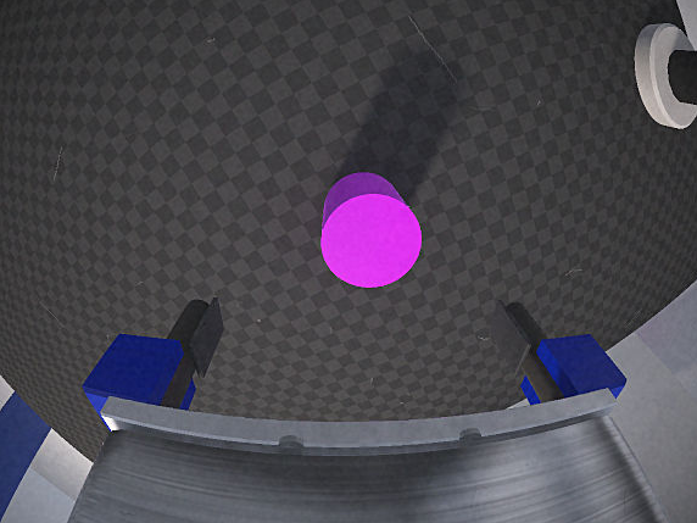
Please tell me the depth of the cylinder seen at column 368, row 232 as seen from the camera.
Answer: Depth: 15.6 cm.
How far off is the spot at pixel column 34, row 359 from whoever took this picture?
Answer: Roughly 26.2 cm.
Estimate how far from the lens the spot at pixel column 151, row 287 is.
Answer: 22.4 cm from the camera.
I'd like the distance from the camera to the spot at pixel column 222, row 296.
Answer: The spot at pixel column 222, row 296 sits about 23.0 cm away.
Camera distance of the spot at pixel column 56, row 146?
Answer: The spot at pixel column 56, row 146 sits about 17.0 cm away.
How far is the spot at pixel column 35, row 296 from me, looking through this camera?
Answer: It's 22.4 cm away.
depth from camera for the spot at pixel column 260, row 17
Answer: Estimated at 15.1 cm.
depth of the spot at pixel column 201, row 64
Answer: Estimated at 16.0 cm.
